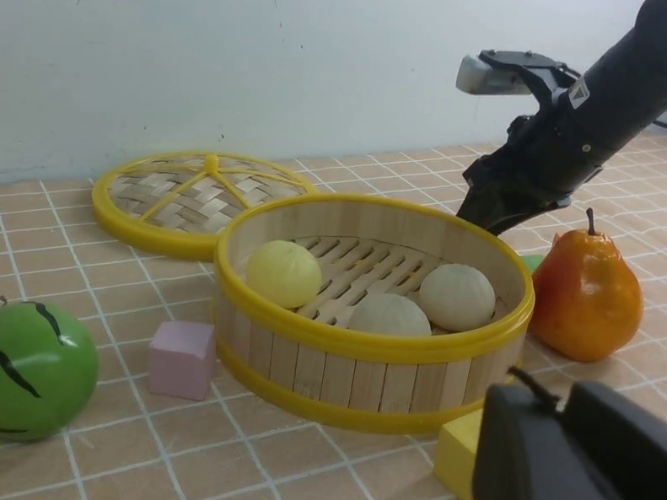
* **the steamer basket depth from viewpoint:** 17.3 inches
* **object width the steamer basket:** 7.7 inches
